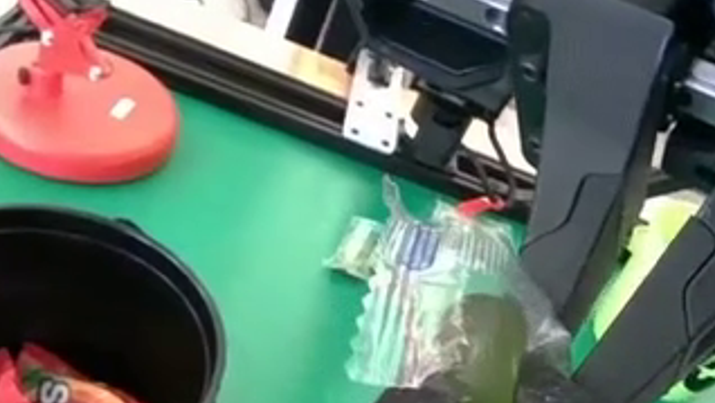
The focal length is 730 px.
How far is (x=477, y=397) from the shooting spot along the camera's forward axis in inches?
3.48

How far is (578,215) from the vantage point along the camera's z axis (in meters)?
0.119

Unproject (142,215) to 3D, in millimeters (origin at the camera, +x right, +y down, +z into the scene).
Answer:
(-152, 11, 535)

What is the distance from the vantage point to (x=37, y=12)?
51.7 centimetres

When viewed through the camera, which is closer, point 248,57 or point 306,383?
point 306,383

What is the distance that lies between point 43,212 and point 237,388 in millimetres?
164

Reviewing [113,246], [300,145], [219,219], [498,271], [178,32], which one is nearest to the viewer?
[498,271]

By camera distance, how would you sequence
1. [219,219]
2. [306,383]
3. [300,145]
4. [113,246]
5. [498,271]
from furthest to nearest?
[300,145] → [219,219] → [306,383] → [113,246] → [498,271]

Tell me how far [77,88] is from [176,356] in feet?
0.942

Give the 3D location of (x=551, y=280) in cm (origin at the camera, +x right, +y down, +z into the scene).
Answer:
(3.2, 1.3, 11.7)

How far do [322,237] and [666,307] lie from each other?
1.587ft

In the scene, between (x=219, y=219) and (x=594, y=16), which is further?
(x=219, y=219)

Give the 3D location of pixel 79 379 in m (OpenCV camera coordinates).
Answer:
(-0.139, 0.090, 0.370)

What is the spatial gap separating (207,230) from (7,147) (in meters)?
0.144

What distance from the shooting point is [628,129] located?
117 millimetres

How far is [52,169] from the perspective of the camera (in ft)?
1.718

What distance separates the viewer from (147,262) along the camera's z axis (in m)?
0.358

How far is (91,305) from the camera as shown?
377 millimetres

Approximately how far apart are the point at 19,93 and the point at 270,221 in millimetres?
199

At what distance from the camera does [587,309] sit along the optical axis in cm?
12.5

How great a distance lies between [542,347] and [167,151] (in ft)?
1.669

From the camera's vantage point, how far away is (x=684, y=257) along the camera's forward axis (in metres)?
0.110
